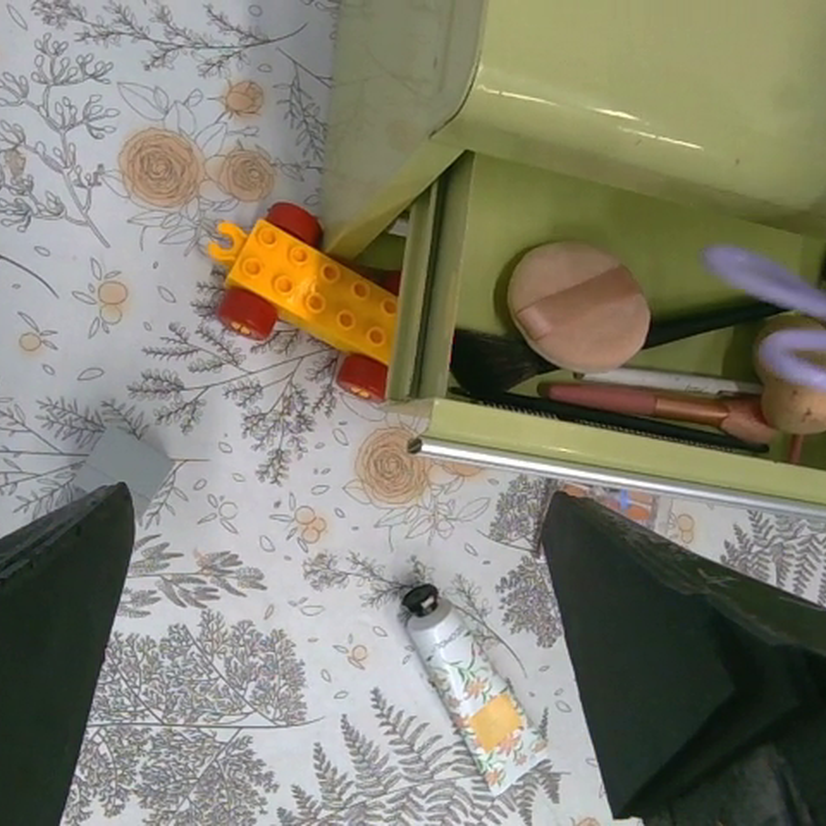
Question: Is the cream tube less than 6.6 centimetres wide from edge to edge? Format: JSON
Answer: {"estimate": true}

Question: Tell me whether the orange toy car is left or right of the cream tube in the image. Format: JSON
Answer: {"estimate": "left"}

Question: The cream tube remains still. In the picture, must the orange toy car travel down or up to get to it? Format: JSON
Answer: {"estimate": "down"}

